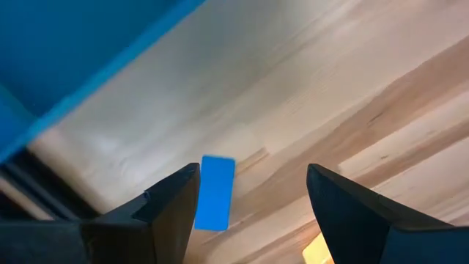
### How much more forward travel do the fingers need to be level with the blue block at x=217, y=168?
around 9.3cm

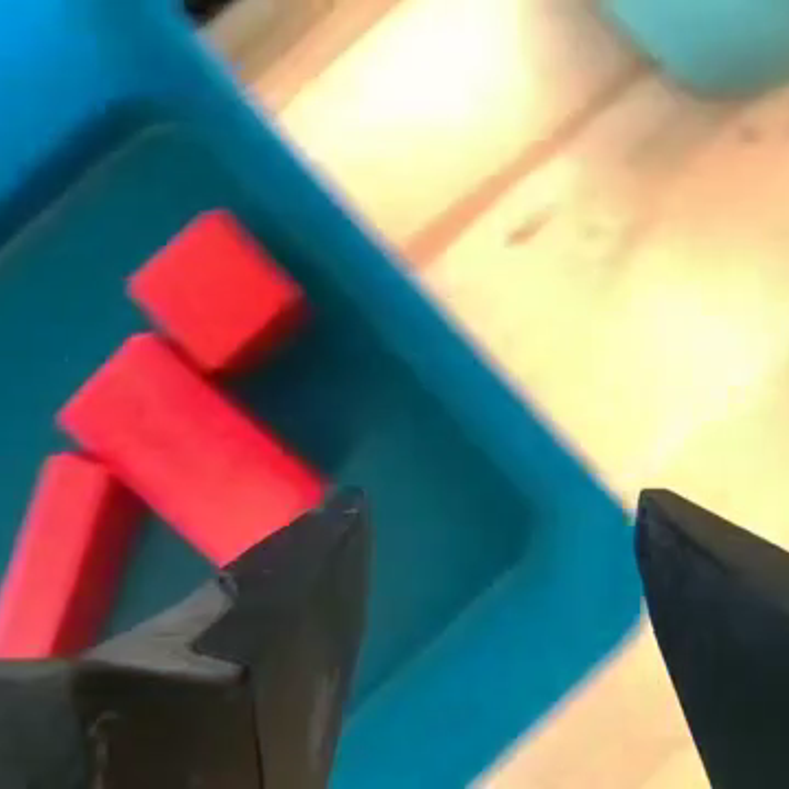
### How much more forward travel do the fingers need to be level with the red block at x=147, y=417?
around 6.1cm

